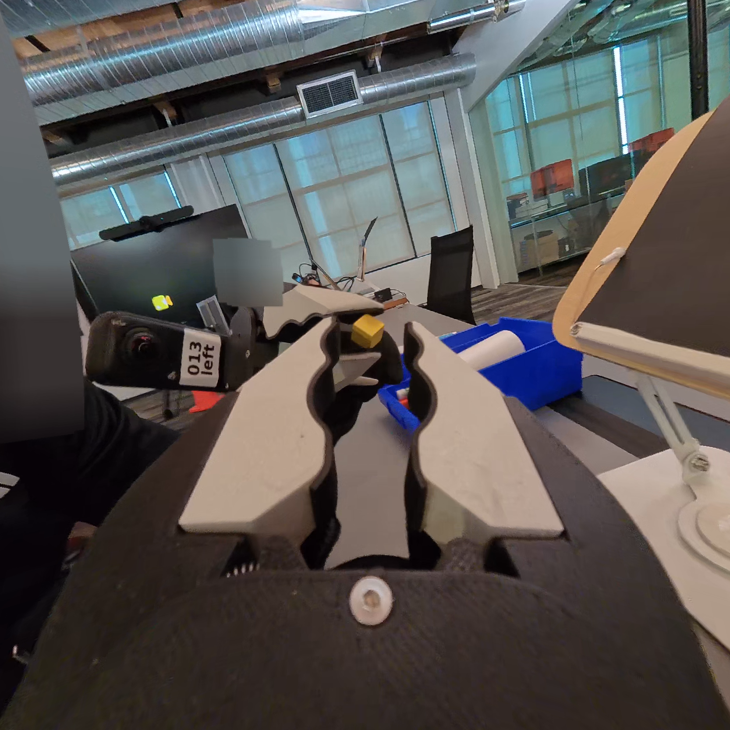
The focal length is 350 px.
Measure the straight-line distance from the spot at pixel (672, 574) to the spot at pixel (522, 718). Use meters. 0.33 m
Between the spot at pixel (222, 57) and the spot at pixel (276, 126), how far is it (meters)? 1.43 m
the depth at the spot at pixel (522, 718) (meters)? 0.04 m
